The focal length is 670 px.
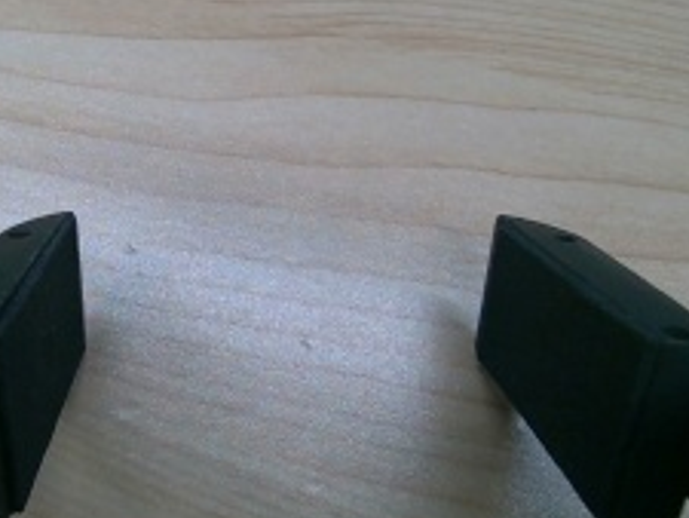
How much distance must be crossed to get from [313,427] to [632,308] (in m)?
0.050

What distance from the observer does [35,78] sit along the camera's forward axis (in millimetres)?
124

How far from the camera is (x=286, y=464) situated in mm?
102

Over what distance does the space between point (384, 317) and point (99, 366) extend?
48 millimetres

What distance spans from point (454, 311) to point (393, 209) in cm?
2.1

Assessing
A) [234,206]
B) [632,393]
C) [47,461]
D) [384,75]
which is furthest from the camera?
[384,75]

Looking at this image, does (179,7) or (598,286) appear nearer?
(598,286)

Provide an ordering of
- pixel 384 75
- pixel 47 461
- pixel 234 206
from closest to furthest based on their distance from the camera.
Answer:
pixel 47 461 → pixel 234 206 → pixel 384 75

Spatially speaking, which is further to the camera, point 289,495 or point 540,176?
point 540,176

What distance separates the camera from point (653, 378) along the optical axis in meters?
0.072

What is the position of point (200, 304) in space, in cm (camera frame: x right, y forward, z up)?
(-2.4, 11.1, -0.8)

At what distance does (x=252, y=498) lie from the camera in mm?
99

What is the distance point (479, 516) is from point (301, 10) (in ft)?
0.342

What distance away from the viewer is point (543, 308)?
87 mm

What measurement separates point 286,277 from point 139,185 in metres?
0.032

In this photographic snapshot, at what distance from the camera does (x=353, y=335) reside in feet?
0.373

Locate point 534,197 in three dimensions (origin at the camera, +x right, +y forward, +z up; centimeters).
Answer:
(3.5, 13.4, 1.2)

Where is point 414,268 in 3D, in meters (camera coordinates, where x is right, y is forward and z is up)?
(0.012, 0.122, -0.002)

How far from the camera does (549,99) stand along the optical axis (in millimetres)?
146

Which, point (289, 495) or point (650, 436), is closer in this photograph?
point (650, 436)

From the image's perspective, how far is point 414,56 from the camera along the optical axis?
0.144 m

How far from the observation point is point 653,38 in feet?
0.525

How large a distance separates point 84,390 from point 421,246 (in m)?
0.063
